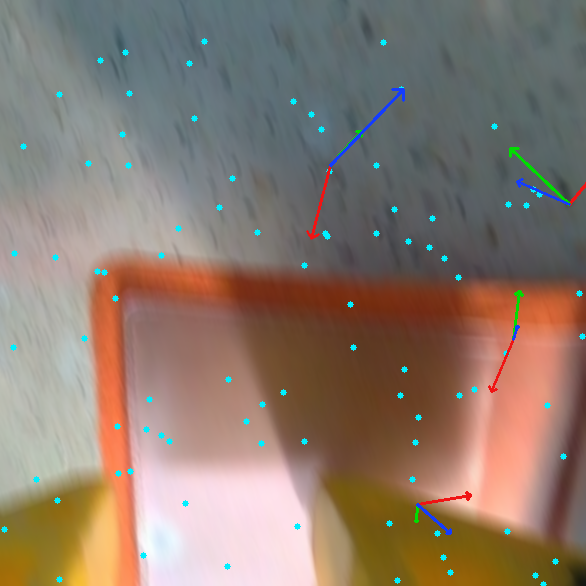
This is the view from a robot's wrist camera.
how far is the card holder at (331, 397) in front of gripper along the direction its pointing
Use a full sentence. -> The forward offset of the card holder at (331, 397) from the gripper's fingertips along the approach axis is 0.8 centimetres.
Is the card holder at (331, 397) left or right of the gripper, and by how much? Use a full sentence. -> The horizontal offset in the image from the tool tip to the card holder at (331, 397) is 1.8 centimetres right.
